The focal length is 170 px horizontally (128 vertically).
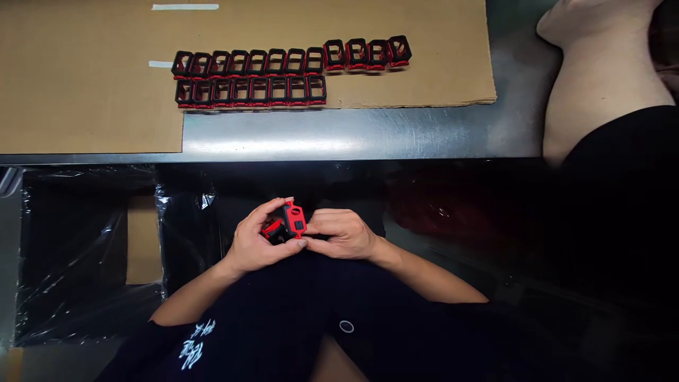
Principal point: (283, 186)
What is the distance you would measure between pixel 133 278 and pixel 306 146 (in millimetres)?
934

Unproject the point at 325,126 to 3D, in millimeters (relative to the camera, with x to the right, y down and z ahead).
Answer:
(73, -140, 294)

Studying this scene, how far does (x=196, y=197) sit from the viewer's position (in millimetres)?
468

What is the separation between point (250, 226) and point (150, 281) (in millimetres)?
815

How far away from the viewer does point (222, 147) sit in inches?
11.61

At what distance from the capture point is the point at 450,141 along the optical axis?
0.289m

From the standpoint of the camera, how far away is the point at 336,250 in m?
0.212

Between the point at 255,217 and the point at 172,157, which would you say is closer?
the point at 255,217

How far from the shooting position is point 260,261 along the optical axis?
20.6 centimetres

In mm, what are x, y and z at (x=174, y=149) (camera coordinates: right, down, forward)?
(-192, -89, 294)

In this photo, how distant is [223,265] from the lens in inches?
9.19

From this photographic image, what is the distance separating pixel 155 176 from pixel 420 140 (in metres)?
0.558

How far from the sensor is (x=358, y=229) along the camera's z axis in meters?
0.203

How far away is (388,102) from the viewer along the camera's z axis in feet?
0.955

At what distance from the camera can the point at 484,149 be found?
287 millimetres

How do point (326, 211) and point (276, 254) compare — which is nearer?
point (276, 254)

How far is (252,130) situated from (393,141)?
0.247 metres

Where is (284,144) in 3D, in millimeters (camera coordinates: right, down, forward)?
(2, -99, 293)

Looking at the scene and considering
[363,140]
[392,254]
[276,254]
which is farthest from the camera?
[363,140]

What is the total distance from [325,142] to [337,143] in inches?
0.78

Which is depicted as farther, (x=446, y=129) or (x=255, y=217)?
(x=446, y=129)

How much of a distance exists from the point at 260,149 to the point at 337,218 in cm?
19.5

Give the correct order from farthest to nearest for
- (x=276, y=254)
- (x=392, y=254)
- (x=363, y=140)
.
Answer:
(x=363, y=140) → (x=392, y=254) → (x=276, y=254)
